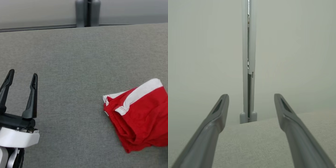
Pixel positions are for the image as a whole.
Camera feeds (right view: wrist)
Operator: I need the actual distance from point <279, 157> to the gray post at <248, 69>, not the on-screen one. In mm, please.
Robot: 508 mm or so.
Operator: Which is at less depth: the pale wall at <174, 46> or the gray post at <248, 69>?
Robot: It's the pale wall.
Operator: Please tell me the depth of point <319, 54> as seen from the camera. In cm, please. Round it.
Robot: Looks like 78 cm.
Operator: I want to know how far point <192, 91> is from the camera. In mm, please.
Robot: Close to 624 mm.
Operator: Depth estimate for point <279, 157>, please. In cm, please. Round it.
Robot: Approximately 27 cm.
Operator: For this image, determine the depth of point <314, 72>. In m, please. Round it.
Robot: 0.81 m from the camera.
